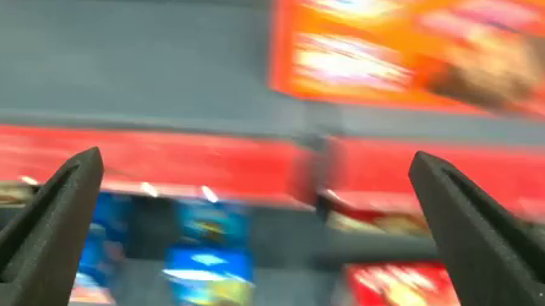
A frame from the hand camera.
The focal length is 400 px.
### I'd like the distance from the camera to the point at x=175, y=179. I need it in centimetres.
27.4

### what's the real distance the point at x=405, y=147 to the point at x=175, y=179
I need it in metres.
0.156

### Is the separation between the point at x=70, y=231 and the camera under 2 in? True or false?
False.

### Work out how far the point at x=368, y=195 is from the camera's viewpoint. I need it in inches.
11.1

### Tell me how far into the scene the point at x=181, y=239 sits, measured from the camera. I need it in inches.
25.3

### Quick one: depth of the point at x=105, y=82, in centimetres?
28.0

